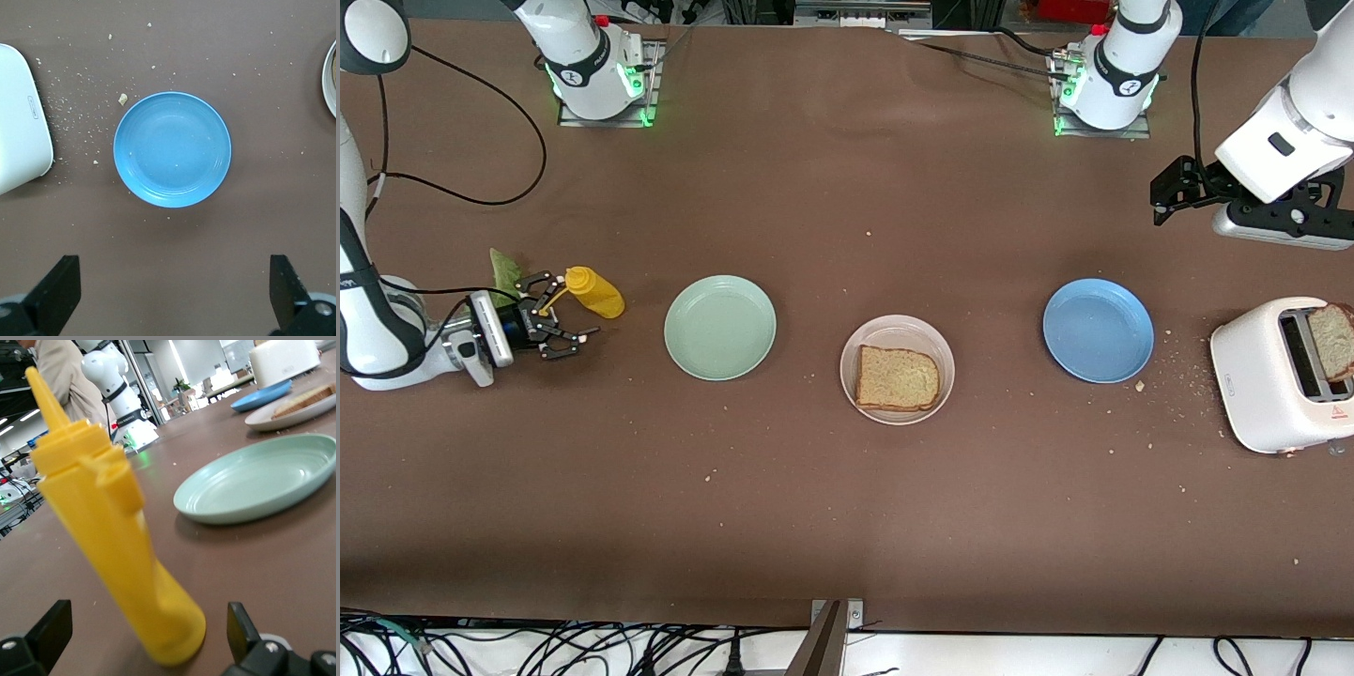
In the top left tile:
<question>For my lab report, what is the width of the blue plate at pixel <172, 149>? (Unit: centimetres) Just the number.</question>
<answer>19.9</answer>
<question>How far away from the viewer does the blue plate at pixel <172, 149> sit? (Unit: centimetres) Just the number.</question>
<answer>56.1</answer>
